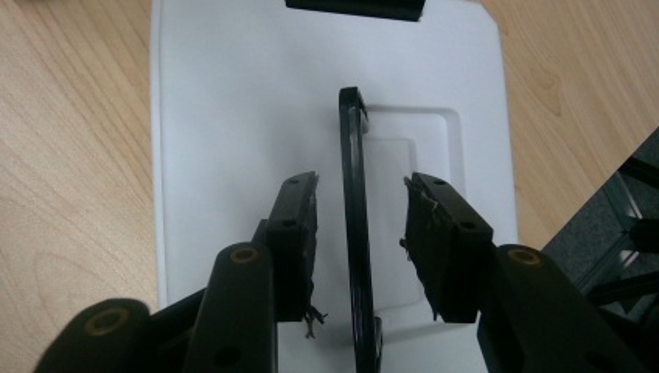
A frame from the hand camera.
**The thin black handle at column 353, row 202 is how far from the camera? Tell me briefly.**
Maybe 3 in.

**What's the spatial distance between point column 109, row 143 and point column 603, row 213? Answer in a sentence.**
I'd say 54 in.

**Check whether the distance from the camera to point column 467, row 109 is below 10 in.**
yes

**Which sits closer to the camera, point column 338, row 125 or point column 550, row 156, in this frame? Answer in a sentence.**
Point column 338, row 125 is closer.

